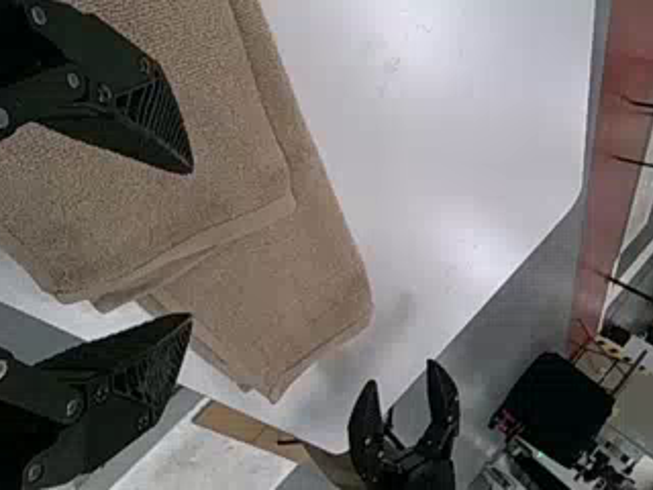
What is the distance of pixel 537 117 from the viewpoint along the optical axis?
20.83 inches

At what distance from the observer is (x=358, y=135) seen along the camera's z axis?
370mm

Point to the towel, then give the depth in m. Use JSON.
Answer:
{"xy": [256, 295], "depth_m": 0.379}

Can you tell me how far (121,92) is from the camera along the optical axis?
0.139 meters

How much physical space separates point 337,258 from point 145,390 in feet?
0.886

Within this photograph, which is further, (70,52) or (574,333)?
(574,333)

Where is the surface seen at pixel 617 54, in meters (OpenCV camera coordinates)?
(1.642, -1.079, 2.377)

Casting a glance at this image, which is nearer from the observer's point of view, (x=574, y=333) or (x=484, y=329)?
(x=484, y=329)

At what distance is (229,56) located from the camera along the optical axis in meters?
0.260

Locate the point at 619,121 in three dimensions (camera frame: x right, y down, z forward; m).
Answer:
(1.936, -0.818, 2.789)

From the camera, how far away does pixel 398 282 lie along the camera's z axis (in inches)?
20.62

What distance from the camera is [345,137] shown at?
36.4cm

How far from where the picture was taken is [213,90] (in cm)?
26.6

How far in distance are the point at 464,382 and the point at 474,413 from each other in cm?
72.5

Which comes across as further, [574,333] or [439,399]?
[574,333]

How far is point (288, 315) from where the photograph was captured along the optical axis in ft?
1.379

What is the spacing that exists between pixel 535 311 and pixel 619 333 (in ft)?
10.915

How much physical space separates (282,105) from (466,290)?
17.96 inches
